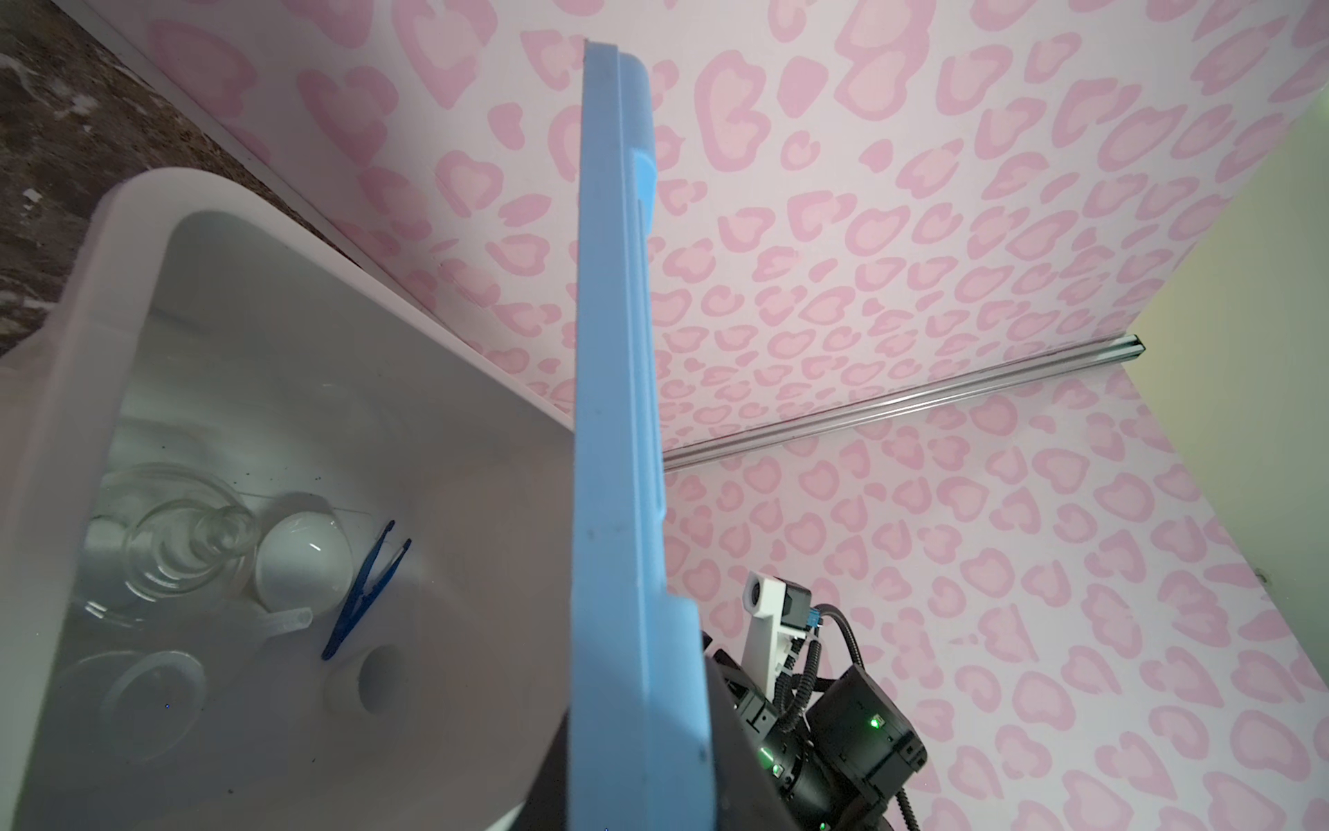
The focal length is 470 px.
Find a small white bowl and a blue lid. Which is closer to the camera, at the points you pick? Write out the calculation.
Small white bowl: at (302, 566), depth ≈ 32.2 cm
Blue lid: at (639, 717), depth ≈ 6.0 cm
Depths: 6.0 < 32.2
Closer: blue lid
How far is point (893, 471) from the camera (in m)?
0.843
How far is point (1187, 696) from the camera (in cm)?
62.4
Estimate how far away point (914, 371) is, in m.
0.816
